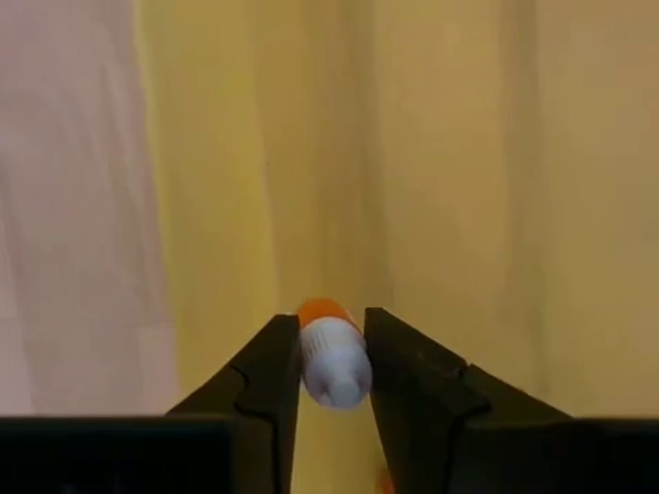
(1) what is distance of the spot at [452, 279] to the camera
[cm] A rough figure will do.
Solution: around 15 centimeters
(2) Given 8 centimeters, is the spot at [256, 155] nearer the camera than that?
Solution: no
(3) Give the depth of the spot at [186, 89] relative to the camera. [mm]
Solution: around 144 millimeters
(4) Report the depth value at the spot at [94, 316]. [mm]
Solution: around 153 millimeters
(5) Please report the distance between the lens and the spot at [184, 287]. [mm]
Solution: around 150 millimeters
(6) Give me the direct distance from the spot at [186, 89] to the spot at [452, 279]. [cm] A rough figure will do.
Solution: around 11 centimeters
